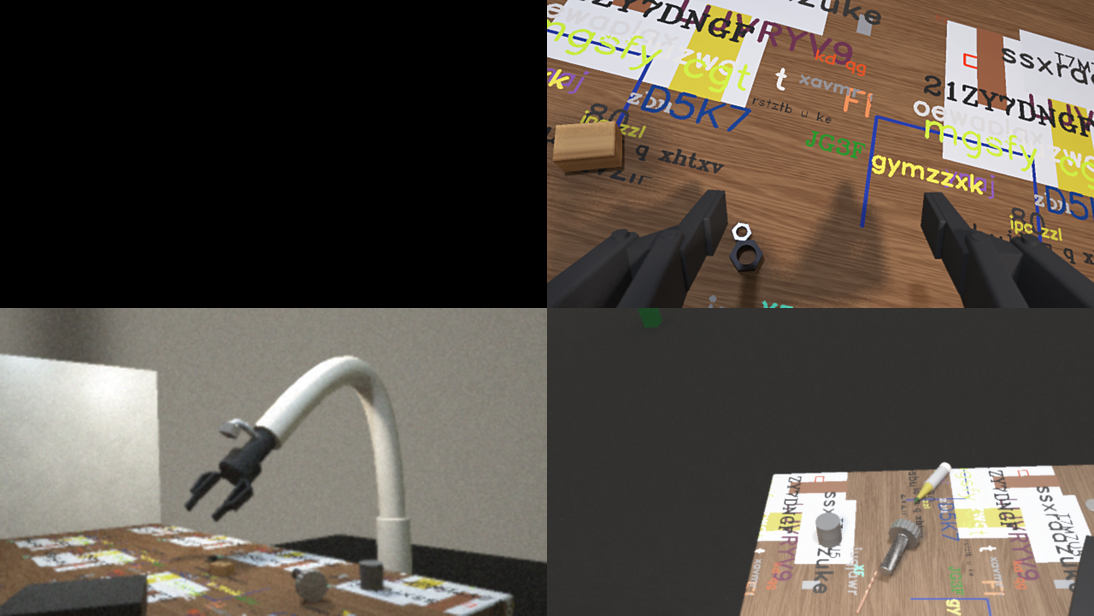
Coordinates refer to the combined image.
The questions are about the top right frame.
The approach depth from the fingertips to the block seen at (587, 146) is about 2.6 inches.
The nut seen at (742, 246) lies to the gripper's left.
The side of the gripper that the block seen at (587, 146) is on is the left.
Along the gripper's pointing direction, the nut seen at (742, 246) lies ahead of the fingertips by 1.9 inches.
